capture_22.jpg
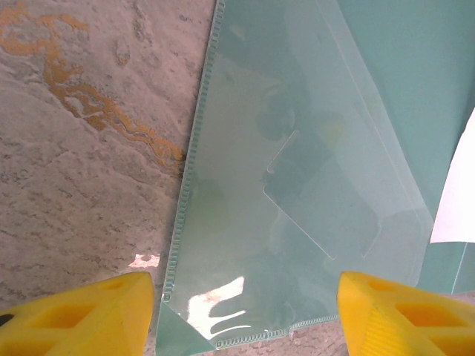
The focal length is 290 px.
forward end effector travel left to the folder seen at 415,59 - 10.1 centimeters
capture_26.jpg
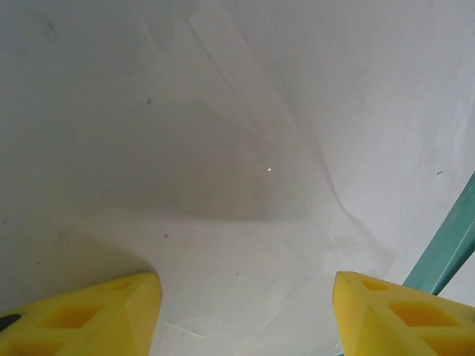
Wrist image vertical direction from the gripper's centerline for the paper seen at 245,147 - Up
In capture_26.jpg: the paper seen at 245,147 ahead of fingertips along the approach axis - 1.3 centimeters
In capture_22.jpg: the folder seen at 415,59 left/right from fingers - Right 9.2 centimeters
